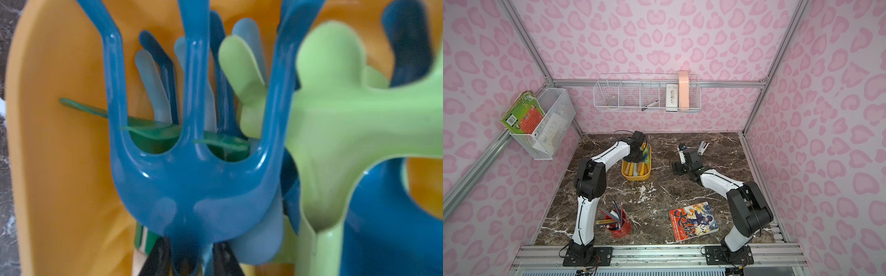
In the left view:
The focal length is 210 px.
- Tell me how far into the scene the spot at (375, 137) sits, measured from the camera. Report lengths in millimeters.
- The spot at (375, 137) sits about 73 mm away.
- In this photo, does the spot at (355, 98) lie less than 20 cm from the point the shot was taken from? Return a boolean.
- true
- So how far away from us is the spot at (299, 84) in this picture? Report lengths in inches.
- That's 3.0 in.
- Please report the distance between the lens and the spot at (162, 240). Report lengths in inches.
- It's 3.4 in away.
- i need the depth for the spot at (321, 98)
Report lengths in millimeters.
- I'd say 74 mm.
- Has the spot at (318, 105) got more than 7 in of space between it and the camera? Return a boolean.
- false
